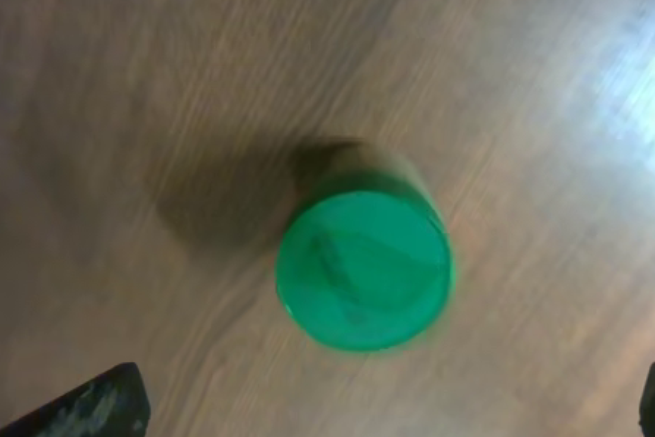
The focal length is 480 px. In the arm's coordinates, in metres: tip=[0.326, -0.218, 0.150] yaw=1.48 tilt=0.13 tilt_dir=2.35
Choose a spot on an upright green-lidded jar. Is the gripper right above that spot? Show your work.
Upright green-lidded jar: pixel (362, 273)
Going straight down, the gripper lands at: (380, 242)
Gap right in the image ≈ -0.006 m
Gap up in the image ≈ -0.012 m
Image right, in the arm's axes = (cos(yaw), sin(yaw)) = (cos(1.48), sin(1.48)) = (0.091, 0.996)
Image up, in the arm's axes = (-sin(yaw), cos(yaw)) = (-0.996, 0.091)
Move = gap right × image right + gap up × image up = -0.006 × (0.091, 0.996) + (-0.012) × (-0.996, 0.091) = (0.011, -0.007) m
New position = tip + move = (0.326, -0.218) + (0.011, -0.007) = (0.337, -0.225) m
Distance to move = √(0.011² + (-0.007)²) = 0.013 m
Lined up (within 0.02 m)? 0.013 < 0.02, so yes
